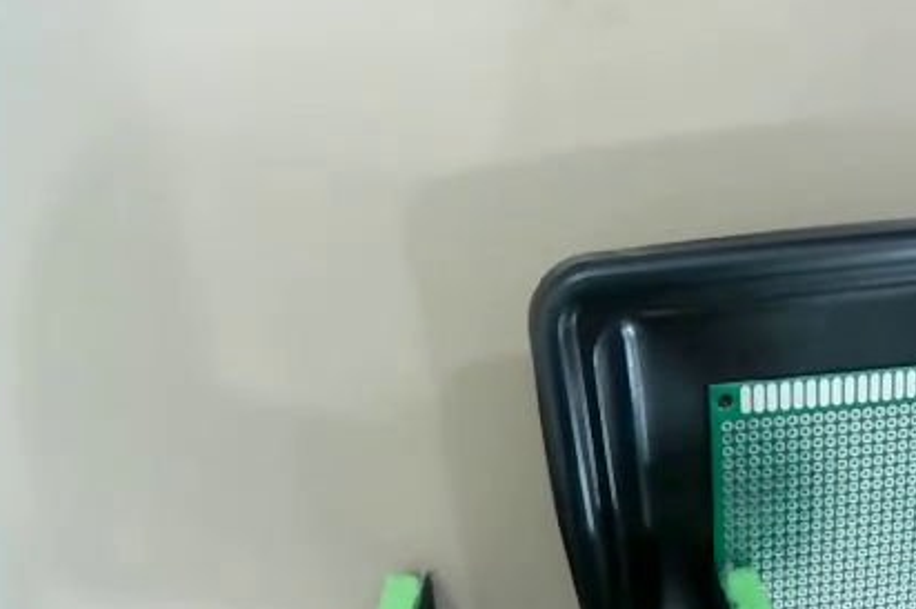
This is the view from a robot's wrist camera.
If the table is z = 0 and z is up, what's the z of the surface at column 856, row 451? 0.0 cm
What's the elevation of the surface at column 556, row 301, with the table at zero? 3.0 cm
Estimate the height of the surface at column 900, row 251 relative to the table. 3.3 cm
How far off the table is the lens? 14.1 cm
